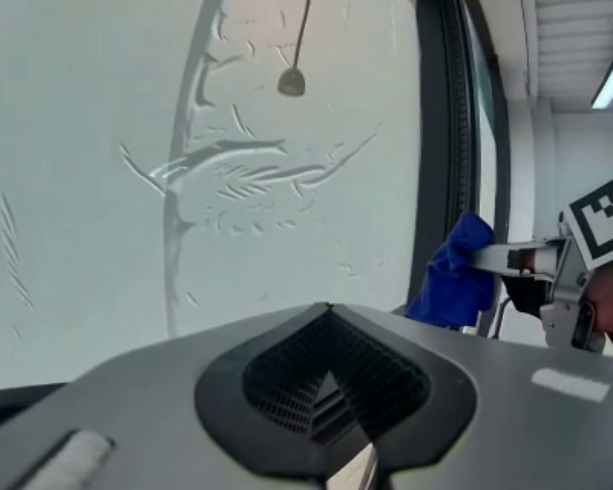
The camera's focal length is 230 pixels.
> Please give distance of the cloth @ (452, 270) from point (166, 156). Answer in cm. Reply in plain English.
Close to 29.6 cm.
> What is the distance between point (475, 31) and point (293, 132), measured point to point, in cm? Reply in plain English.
I get 200.6 cm.
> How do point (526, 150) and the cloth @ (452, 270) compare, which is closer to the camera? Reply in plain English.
The cloth @ (452, 270), by the look of it.
